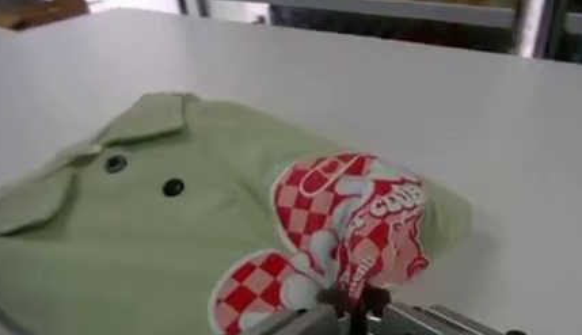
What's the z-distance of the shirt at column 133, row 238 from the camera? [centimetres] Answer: ~28.8 cm
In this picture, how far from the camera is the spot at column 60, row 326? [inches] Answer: ~9.2 in
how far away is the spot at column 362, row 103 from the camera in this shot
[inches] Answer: ~17.5 in
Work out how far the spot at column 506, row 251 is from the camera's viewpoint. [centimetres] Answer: ~25.7 cm
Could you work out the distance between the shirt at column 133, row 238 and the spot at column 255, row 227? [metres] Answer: ~0.076 m
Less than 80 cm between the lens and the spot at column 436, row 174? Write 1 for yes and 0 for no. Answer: 1
